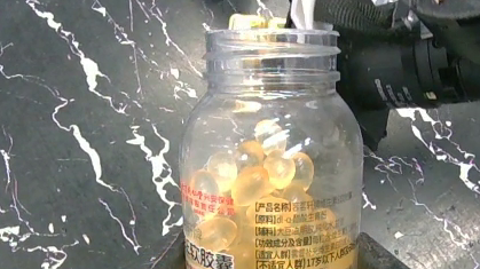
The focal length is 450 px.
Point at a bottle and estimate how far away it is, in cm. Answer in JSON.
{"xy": [272, 148], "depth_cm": 10.6}
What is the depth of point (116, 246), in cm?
34.2
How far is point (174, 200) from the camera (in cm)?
34.7
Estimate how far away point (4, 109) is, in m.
0.36
